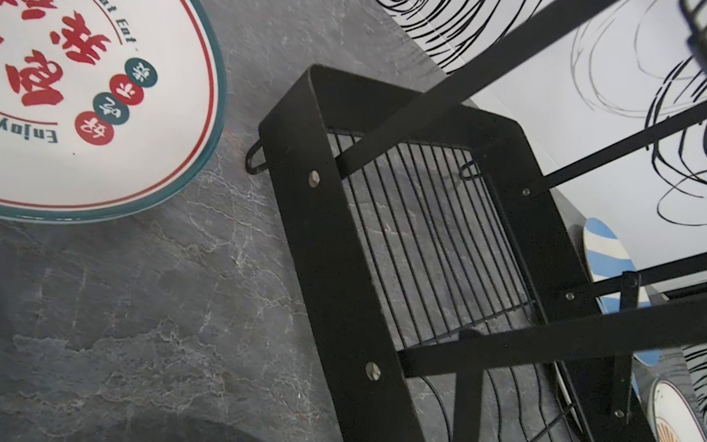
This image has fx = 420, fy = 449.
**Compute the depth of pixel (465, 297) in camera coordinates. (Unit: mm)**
391 millimetres

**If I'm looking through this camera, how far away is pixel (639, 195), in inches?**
28.5 inches

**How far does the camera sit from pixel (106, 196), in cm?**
17.9 centimetres

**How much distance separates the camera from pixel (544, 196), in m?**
0.453 metres

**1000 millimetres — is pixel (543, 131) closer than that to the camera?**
yep

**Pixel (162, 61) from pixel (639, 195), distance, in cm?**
72.1 centimetres

